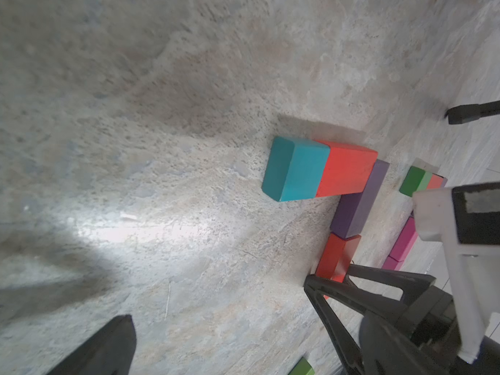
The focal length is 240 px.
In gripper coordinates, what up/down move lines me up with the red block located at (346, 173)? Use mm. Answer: In the gripper's frame, the vertical correction needed to align with the red block located at (346, 173) is 26mm up.
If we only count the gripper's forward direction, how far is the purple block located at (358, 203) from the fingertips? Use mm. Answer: Roughly 94mm.
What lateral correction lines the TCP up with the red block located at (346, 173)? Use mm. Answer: It's 62mm to the right.
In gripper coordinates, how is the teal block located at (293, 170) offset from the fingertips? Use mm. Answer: Move the gripper 22mm to the right, 40mm up and 49mm forward.
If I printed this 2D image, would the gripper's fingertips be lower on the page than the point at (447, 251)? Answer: Yes.
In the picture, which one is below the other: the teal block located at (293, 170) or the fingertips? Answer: The fingertips appear below the teal block located at (293, 170) in the picture.
